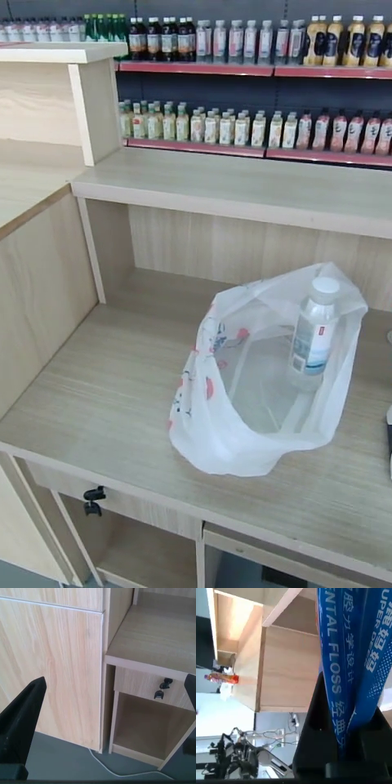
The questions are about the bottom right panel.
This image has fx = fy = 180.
[request] Given 0.4 m, is the spot at (301, 668) nearer the camera than that?
[reply] no
[request] How far is the spot at (291, 619) from me, looking through this camera (metres)?
[reply] approximately 0.730 m
[request] Which is at a greater distance from the camera, the spot at (208, 770) or the spot at (253, 596)?
[reply] the spot at (208, 770)
[request] Answer this for the image: the spot at (297, 627) closer to the camera than the spot at (291, 741)?
[reply] yes
[request] What's the distance from my viewpoint to the spot at (307, 614) (metres)?
[reply] approximately 0.757 m
[request] Measure the spot at (291, 619) to the spot at (253, 596), straight line. In metres, please.
[reply] approximately 0.158 m
